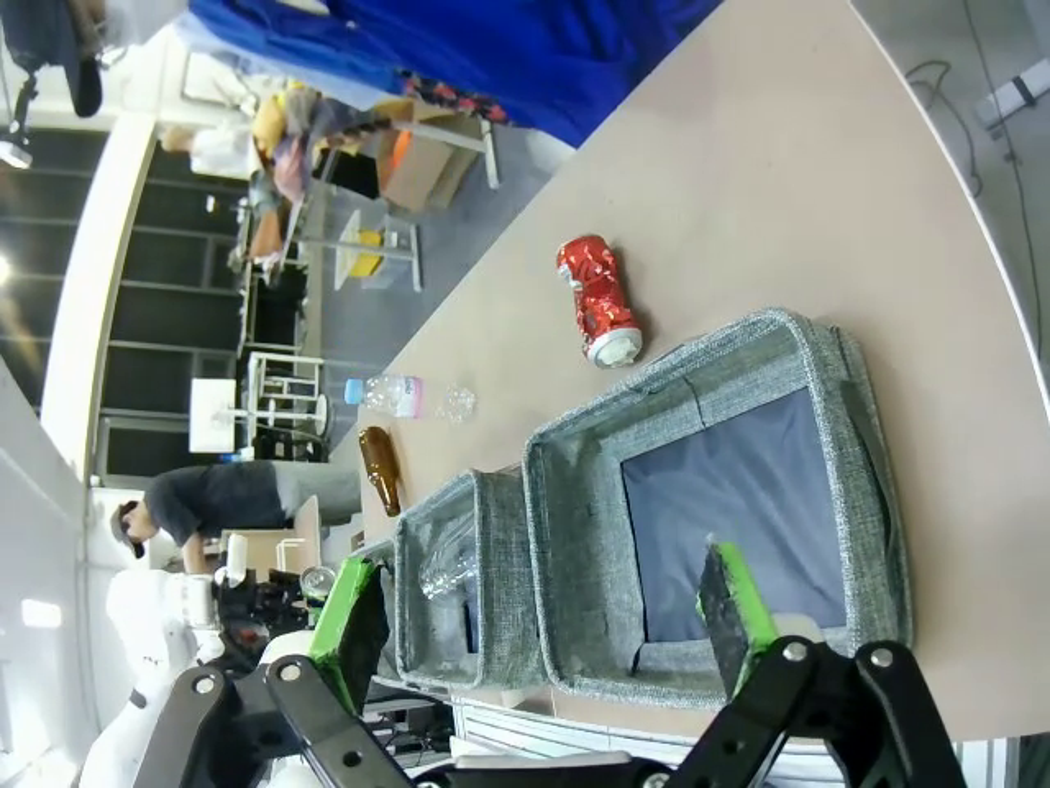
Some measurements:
Q1. Edge to edge, how wide is the red crushed can? [inches] Digits only.
A1. 1.9

Q2. Work out which of the Can basket and the red crushed can is closer to the camera.
A2. Can basket

